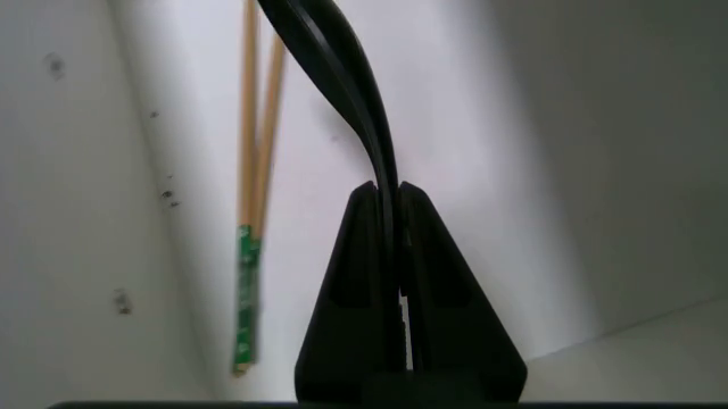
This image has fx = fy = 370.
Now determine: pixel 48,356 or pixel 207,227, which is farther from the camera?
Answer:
Measured from the camera, the farther of pixel 48,356 and pixel 207,227 is pixel 207,227.
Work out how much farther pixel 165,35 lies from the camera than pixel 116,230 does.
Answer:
The additional distance from the camera to pixel 165,35, beyond pixel 116,230, is 5.2 centimetres.
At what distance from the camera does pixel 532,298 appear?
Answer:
The estimated depth of pixel 532,298 from the camera is 18.4 centimetres.
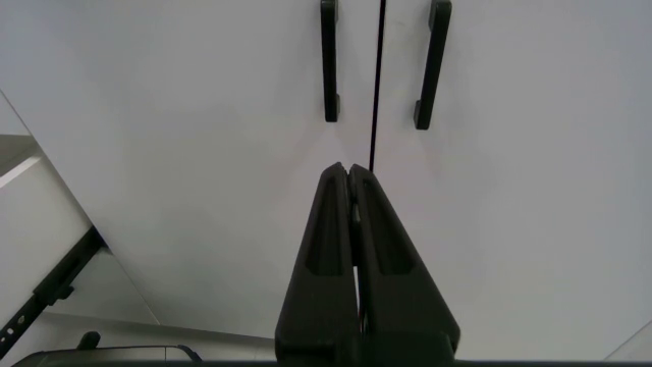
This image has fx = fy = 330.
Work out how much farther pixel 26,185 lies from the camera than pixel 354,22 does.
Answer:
The additional distance from the camera to pixel 26,185, beyond pixel 354,22, is 12.5 centimetres.
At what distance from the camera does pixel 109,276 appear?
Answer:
The estimated depth of pixel 109,276 from the camera is 58.0 centimetres.
